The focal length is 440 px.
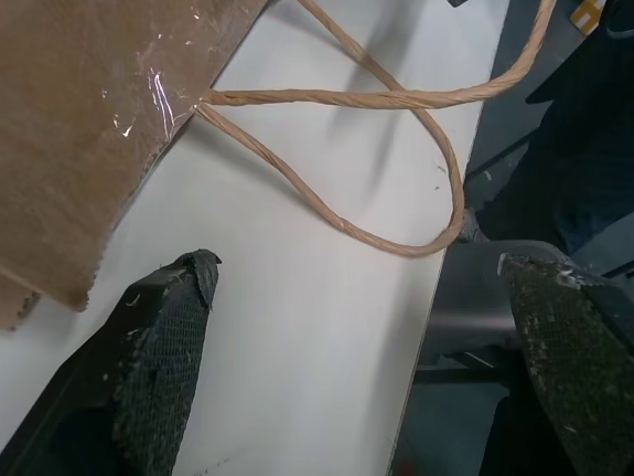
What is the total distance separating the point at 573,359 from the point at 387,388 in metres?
0.056

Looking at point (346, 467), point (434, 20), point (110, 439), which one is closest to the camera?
point (110, 439)

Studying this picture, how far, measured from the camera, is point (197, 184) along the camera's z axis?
12.0 cm

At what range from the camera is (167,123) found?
4.69 inches

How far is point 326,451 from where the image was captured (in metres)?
0.105

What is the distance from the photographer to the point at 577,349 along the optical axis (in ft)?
0.241

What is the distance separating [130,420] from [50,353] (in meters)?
0.037

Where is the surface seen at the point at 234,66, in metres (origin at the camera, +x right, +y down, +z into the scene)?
(-0.028, -0.058, 0.145)

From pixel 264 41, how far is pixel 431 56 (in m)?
0.087

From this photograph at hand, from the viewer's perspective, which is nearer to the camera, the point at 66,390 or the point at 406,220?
the point at 66,390

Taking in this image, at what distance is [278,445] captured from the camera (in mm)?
101

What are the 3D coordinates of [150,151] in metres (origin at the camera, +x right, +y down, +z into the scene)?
(-0.044, -0.023, 0.115)

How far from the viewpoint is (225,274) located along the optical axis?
114 millimetres

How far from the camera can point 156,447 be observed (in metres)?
0.070

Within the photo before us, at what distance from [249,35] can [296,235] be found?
0.080 meters

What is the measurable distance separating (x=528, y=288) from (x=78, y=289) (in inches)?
3.80

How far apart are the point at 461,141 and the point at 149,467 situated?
0.157 metres

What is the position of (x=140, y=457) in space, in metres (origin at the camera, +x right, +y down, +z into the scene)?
(-0.026, 0.033, 0.065)

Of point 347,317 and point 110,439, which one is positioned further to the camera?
point 347,317

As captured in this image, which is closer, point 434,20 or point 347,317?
point 347,317

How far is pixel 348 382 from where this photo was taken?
4.56 inches

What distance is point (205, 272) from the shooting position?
98 millimetres

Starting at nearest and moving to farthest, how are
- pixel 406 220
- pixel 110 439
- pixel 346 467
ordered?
pixel 110 439 → pixel 346 467 → pixel 406 220
